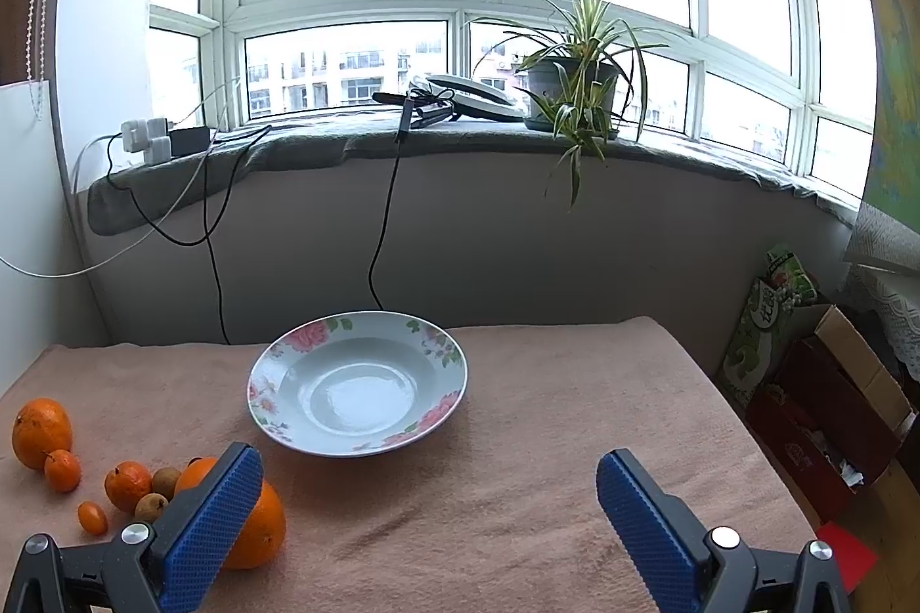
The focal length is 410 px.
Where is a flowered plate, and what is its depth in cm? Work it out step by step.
Position in the image: (360, 383)
Edge pixels: (248, 403), (465, 365)
Size in pixels = √((465 − 248)² + (403 − 365)²) = 220 px
Actual size ≈ 17.5 cm
Depth = focal length × actual size ÷ size in pixels = 410 × 17.5 ÷ 220 = 32.6 cm
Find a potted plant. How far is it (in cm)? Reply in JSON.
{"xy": [575, 69], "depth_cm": 38.3}
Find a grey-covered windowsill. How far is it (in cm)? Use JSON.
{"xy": [316, 140], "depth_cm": 43.7}
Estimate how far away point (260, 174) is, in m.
0.443
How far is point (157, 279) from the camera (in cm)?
49.9
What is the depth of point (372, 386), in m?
0.343
